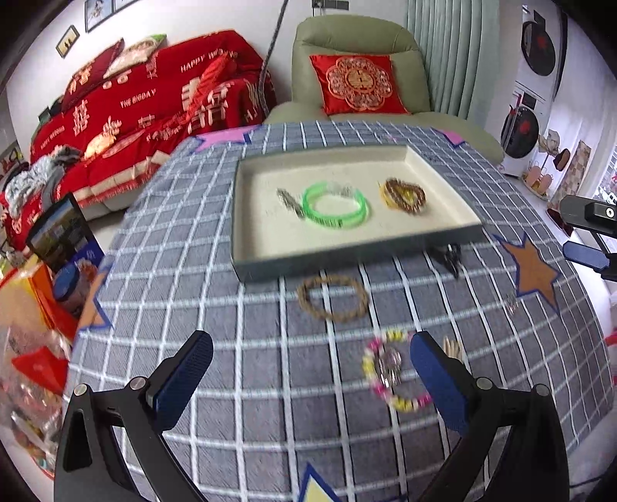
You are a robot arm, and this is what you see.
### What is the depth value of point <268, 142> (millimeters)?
~427 millimeters

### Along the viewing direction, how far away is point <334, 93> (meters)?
~0.853 meters

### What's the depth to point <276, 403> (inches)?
~6.1 inches

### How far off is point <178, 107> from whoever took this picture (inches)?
~41.8 inches

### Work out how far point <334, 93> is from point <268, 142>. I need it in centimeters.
~69.1 centimeters

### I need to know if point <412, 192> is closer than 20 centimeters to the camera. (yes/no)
No

